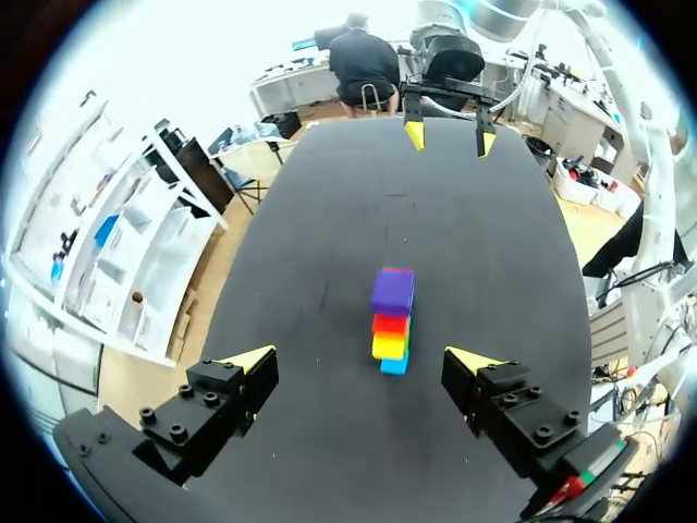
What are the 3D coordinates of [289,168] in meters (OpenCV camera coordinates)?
(-0.183, -0.257, 0.544)

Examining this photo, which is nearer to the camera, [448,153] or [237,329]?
[237,329]

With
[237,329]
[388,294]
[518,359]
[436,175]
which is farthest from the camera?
[436,175]

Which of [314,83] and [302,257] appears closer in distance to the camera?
[302,257]

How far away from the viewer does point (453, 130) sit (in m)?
0.524

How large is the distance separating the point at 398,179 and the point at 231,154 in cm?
101.4

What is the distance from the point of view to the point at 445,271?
334mm

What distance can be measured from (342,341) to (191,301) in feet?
4.978

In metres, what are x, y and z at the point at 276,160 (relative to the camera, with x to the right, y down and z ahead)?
(-0.434, -0.553, 1.056)

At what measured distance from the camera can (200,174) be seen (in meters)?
1.382

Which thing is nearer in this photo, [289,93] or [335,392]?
[335,392]

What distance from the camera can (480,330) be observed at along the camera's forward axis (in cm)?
28.0

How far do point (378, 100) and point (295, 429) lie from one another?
81.54 inches

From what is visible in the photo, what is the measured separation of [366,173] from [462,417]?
0.484 metres

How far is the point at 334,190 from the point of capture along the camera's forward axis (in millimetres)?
464

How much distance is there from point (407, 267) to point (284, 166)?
0.437 metres

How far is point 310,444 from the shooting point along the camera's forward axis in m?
0.240

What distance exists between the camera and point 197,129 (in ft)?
4.968

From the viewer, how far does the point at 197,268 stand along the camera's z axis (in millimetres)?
1483

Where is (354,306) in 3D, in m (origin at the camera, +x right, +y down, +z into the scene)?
(-0.007, 0.059, 0.333)

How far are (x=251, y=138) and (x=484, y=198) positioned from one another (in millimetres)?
2001

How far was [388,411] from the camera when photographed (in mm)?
252

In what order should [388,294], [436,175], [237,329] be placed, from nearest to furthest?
1. [388,294]
2. [237,329]
3. [436,175]
